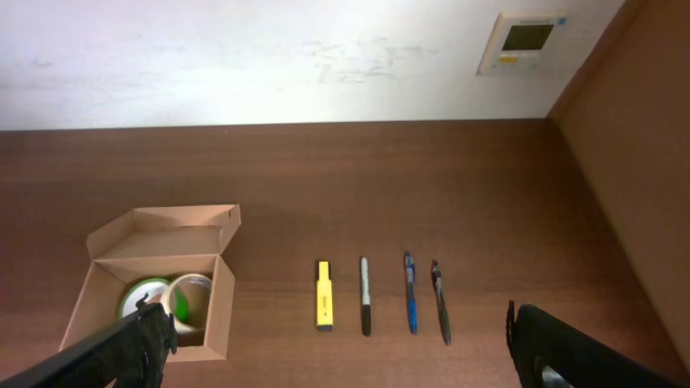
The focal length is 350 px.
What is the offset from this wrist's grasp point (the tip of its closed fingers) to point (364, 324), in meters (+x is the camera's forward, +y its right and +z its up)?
(0.471, 0.038, -0.179)

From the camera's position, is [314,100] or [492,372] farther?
[314,100]

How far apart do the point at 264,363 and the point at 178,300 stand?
168 millimetres

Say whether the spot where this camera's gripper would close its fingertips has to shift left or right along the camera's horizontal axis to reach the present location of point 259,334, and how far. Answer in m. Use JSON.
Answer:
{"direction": "left", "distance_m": 0.133}

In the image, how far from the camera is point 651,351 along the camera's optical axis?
553mm

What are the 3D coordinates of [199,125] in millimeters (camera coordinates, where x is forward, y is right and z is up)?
(822, -334, 159)

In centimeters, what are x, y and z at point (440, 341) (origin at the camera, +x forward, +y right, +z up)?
(55.8, 15.8, -23.8)

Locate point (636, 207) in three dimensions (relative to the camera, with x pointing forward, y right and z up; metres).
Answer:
(0.632, 0.538, -0.026)

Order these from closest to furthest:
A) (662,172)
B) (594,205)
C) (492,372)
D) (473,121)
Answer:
(492,372) < (662,172) < (594,205) < (473,121)

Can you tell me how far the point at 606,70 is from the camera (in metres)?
0.688

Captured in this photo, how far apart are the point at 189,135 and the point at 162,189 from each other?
152 millimetres

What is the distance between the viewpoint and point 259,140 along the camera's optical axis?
796 mm

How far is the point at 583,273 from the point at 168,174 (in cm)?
83.5

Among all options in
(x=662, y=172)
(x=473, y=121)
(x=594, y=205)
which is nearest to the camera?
(x=662, y=172)

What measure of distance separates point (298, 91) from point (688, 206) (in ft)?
2.332

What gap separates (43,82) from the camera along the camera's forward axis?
0.705 metres

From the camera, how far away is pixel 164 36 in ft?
2.088

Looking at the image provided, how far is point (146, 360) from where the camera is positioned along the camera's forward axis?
0.083 metres

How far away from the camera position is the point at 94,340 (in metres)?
0.071

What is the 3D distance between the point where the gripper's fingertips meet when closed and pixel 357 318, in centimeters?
51.3

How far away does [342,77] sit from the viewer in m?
0.730

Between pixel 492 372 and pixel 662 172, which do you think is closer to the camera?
pixel 492 372

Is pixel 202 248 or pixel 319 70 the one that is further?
pixel 319 70

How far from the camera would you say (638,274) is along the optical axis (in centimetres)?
62.6

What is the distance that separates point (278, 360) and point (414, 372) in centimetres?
21.0

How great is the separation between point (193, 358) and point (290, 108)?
0.529 meters

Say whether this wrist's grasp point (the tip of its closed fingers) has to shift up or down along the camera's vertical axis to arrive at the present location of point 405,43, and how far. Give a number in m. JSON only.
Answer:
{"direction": "up", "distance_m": 0.324}
